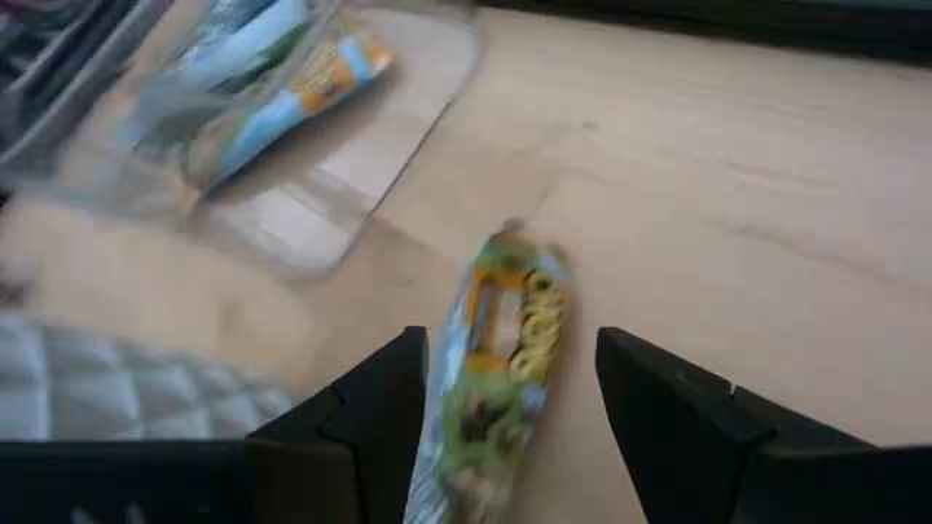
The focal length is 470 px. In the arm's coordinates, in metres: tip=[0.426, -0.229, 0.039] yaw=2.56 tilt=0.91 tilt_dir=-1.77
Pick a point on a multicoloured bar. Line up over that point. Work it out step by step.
Multicoloured bar: at (503, 342)
Going straight down, the gripper lands at: (554, 375)
Offset right in the image ≈ -0.013 m
Offset up in the image ≈ 0.009 m
Image right, in the arm's axes = (cos(yaw), sin(yaw)) = (cos(2.56), sin(2.56)) = (-0.836, 0.549)
Image up, in the arm's axes = (-sin(yaw), cos(yaw)) = (-0.549, -0.836)
Move = offset right × image right + offset up × image up = -0.013 × (-0.836, 0.549) + 0.009 × (-0.549, -0.836) = (0.006, -0.015) m
New position = tip + move = (0.426, -0.229) + (0.006, -0.015) = (0.432, -0.244) m
Length of the move = √(0.006² + (-0.015)²) = 0.016 m
Lined up to begin with (within 0.02 m)? 0.016 < 0.02, so yes
